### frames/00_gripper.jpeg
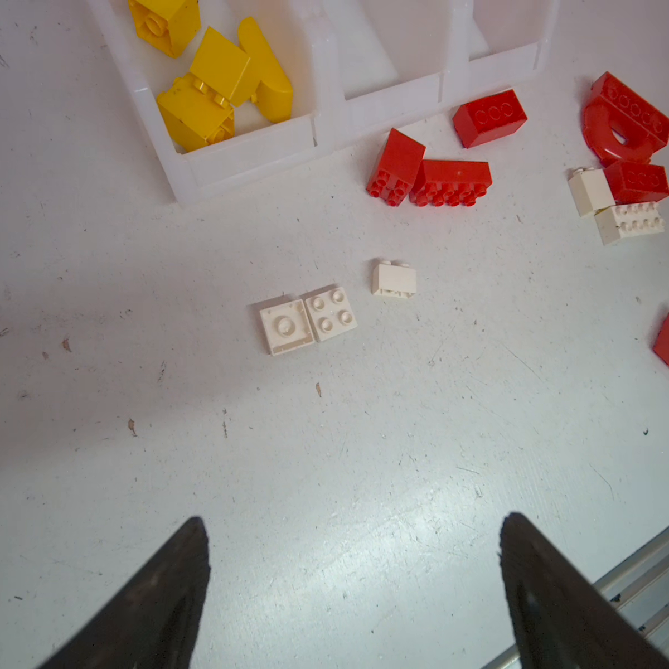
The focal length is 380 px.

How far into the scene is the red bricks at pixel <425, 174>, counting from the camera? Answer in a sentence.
In camera coordinates, the red bricks at pixel <425, 174> have a depth of 11.9 in.
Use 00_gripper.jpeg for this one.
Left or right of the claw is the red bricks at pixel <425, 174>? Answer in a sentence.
Aligning the TCP with the red bricks at pixel <425, 174> requires a shift to the right.
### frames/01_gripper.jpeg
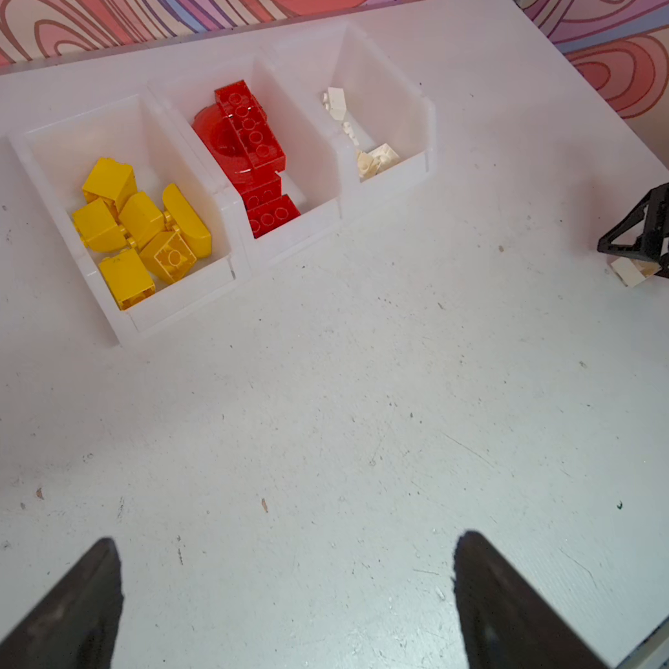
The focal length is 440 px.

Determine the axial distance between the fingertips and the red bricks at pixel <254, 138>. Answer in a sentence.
The forward offset of the red bricks at pixel <254, 138> from the gripper's fingertips along the gripper's pointing direction is 14.9 in.
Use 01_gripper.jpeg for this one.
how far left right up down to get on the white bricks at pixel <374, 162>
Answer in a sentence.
Centering the claw on the white bricks at pixel <374, 162> means moving it 4.1 in right and 0.7 in up.
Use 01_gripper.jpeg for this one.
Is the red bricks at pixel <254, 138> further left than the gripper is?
yes
